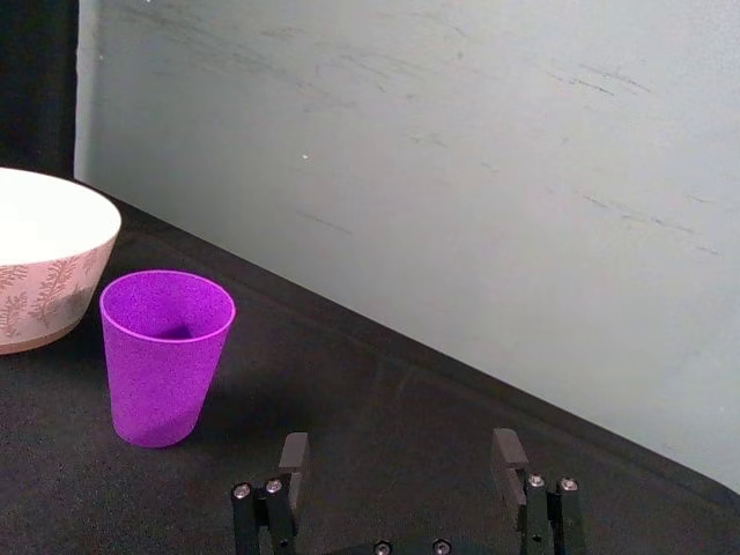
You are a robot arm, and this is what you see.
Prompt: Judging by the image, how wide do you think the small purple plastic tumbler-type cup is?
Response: 54 mm

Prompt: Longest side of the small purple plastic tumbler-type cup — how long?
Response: 94 mm

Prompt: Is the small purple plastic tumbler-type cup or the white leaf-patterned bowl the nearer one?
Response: the small purple plastic tumbler-type cup

